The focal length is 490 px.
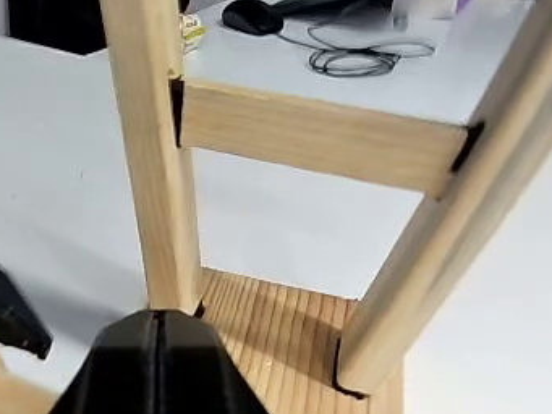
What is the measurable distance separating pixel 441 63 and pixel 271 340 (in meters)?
0.51

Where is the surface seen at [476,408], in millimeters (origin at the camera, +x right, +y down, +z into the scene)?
(100, 102, 260)

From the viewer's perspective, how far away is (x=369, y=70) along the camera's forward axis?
64.9cm

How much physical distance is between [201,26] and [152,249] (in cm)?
54.7

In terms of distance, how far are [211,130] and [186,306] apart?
10.4cm

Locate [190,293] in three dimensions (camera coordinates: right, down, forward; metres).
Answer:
(-0.045, 0.045, 0.256)

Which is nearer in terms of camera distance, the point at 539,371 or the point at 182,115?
the point at 182,115

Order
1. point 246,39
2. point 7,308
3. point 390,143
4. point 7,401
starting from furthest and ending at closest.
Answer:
point 246,39 → point 390,143 → point 7,308 → point 7,401

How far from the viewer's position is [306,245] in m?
0.36

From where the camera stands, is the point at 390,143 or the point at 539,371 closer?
the point at 390,143

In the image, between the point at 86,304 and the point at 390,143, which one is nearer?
the point at 390,143

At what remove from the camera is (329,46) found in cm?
71.3

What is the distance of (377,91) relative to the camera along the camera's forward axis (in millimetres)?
598

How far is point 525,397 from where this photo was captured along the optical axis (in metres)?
0.27

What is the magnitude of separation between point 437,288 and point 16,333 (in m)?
0.16

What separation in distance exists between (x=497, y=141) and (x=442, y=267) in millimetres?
51

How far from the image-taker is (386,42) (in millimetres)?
729

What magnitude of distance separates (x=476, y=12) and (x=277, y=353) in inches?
29.62

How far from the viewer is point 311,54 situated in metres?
0.68

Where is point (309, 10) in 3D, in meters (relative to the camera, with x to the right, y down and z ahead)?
(0.044, -0.292, 0.843)

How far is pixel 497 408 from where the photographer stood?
0.26 metres

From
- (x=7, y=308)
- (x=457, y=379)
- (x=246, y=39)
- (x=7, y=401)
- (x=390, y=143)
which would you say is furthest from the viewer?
(x=246, y=39)

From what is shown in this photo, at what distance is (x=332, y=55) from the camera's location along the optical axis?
0.68 meters
